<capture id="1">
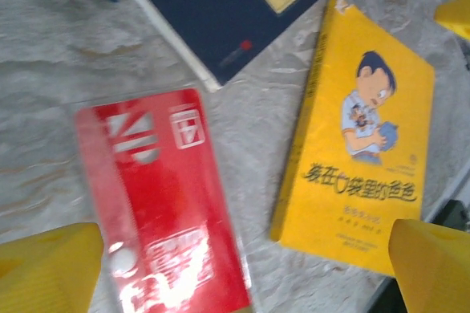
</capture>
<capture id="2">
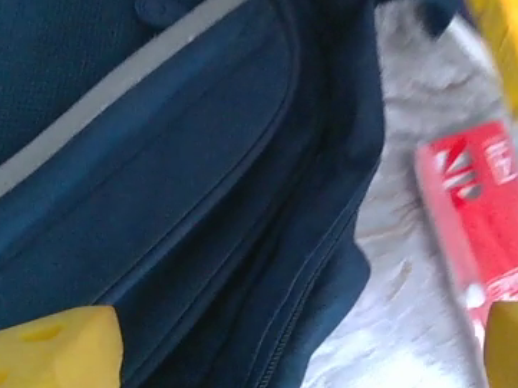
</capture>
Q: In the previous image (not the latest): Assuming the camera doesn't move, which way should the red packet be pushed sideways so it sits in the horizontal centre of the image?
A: right
